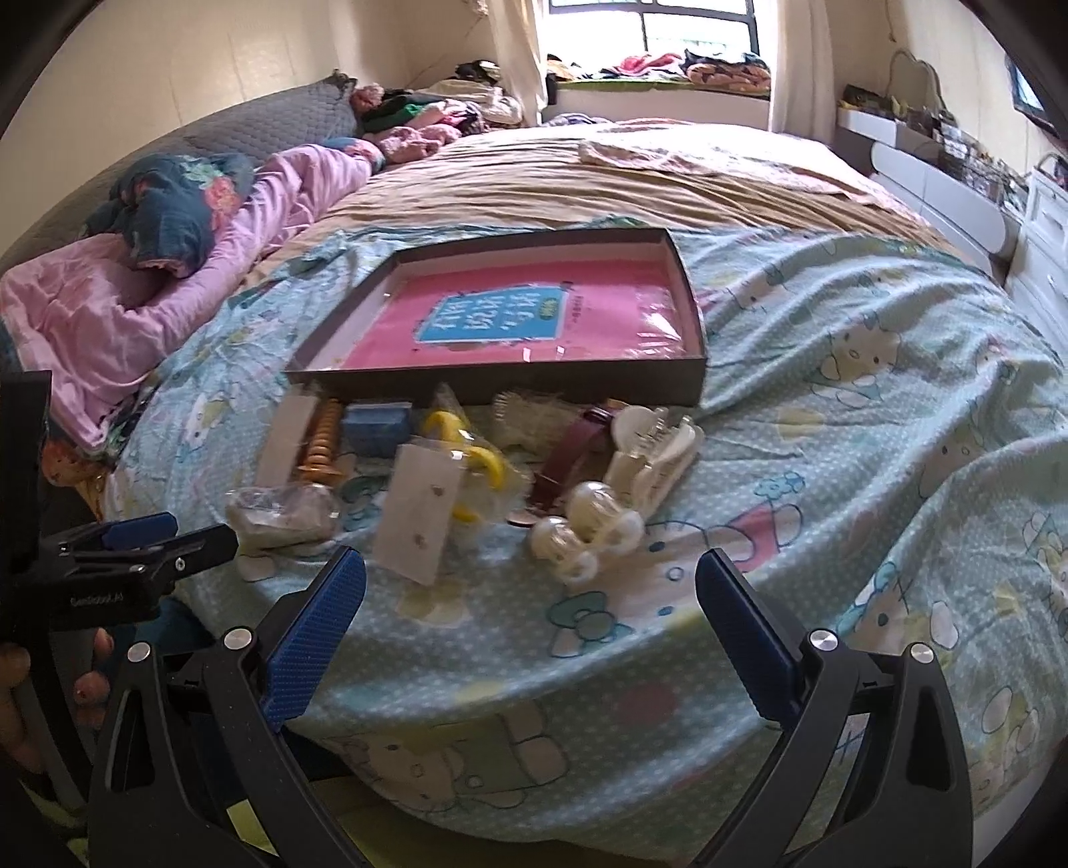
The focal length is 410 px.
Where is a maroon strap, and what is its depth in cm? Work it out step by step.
Pixel: (591, 426)
Opposite edges: (530, 505), (606, 409)
Size in pixels = sqrt((606 - 530)**2 + (505 - 409)**2) = 122 px
Physical size ~ 6.2 cm
Depth = focal length * physical size / size in pixels = 410 * 6.2 / 122 = 20.8 cm
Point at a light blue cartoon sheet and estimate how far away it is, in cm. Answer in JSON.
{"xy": [880, 471], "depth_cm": 17.2}
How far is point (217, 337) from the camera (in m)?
0.45
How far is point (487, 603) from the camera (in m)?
0.18
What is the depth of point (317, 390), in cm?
26.9
